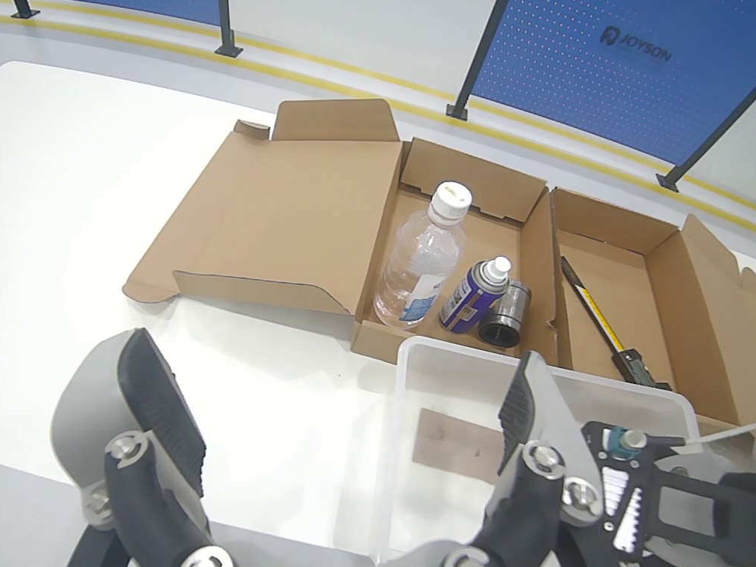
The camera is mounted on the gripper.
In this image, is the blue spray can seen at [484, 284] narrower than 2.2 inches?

Yes

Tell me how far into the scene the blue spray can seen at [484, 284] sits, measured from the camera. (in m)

Around 0.365 metres

